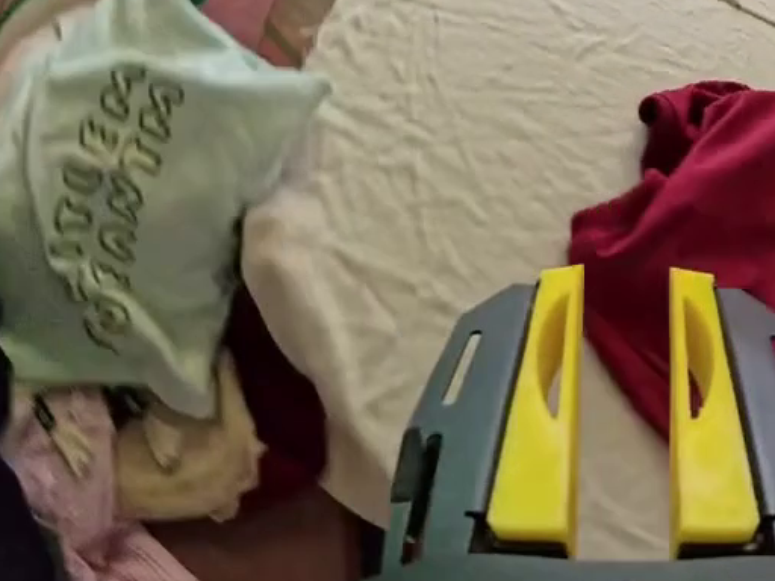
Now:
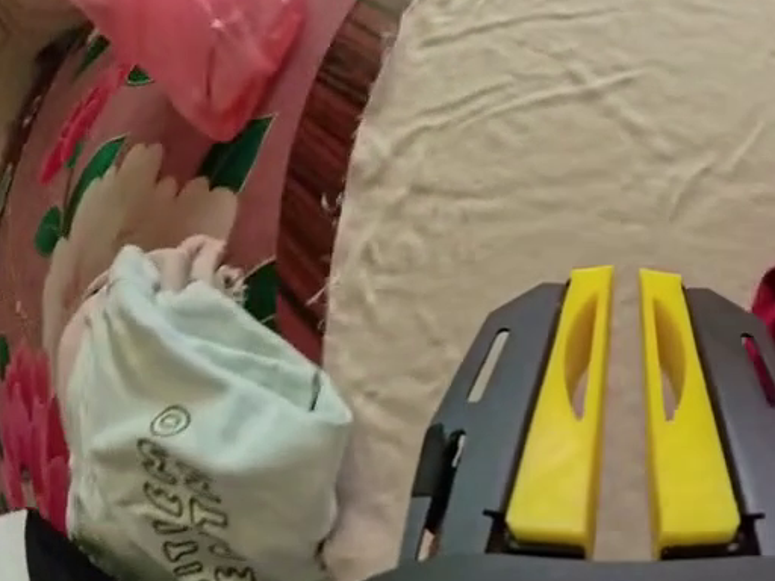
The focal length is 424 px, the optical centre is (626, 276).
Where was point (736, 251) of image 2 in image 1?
[615, 90]
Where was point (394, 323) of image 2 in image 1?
[365, 67]
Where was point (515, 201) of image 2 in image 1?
[472, 24]
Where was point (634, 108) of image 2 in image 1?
[559, 2]
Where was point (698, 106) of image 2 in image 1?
[600, 14]
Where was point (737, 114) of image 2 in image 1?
[624, 26]
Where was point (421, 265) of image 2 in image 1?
[396, 40]
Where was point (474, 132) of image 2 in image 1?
out of view
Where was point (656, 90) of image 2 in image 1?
out of view
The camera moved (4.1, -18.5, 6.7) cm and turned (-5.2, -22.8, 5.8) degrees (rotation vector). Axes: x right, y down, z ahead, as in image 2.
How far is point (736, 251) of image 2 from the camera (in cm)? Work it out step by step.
In image 1: (615, 90)
Lens distortion: too large to triangulate
Depth: about 25.2 cm
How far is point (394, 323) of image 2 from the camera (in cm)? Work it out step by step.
In image 1: (365, 67)
Lens distortion: too large to triangulate
Depth: about 22.3 cm
